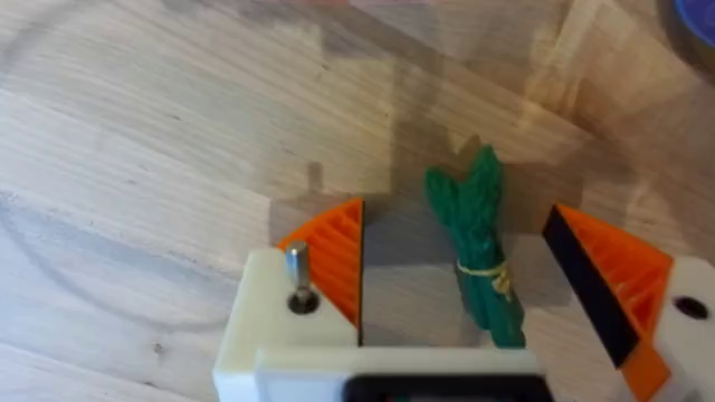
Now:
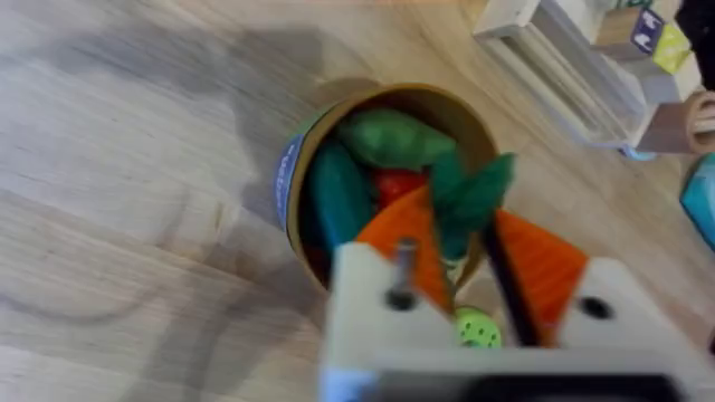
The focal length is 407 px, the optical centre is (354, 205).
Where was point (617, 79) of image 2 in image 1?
out of view
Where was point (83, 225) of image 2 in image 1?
[368, 24]
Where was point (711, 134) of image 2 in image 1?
out of view
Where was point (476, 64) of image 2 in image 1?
out of view
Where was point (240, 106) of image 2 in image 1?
out of view
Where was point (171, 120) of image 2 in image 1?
out of view
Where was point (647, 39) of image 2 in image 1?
out of view
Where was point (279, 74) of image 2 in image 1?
out of view
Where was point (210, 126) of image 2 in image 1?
out of view
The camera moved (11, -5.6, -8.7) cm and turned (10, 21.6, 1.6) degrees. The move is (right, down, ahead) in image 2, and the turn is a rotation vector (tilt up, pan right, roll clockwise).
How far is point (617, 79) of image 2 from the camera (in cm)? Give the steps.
In image 1: out of view, so can't triangulate
Estimated depth ≈ 34.5 cm
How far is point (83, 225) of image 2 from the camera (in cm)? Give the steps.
In image 1: (368, 24)
Lens distortion: small
Without the rotation = (368, 24) rotated by (-10, -21.6, -1.6) degrees = (208, 98)
Parallax in y = 98 - 225 = -127 px
Pixels from centre = 98 - 205 = -107 px
Depth = (focal length × move down - pixels from centre × move ahead) / parallax = (407 × (-5.6) - (-107) × (-8.7)) / (-127) = (-2279.2 - 930.9) / (-127) = -3210.1 / (-127) = 25.3 cm
